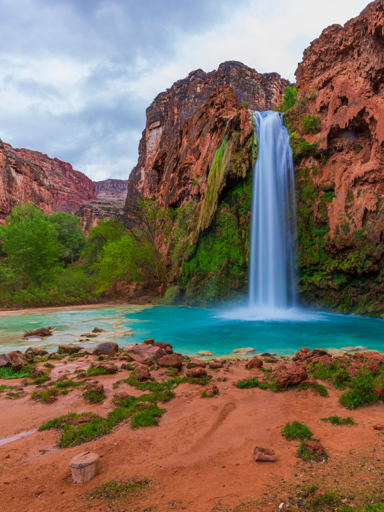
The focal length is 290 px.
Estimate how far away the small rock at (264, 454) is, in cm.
357.8
